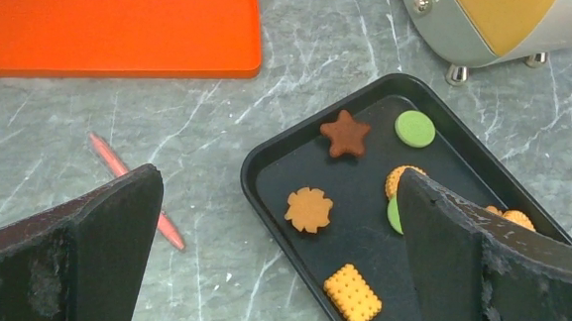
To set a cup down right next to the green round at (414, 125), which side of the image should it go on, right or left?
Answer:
right
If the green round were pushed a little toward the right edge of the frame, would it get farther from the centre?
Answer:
yes
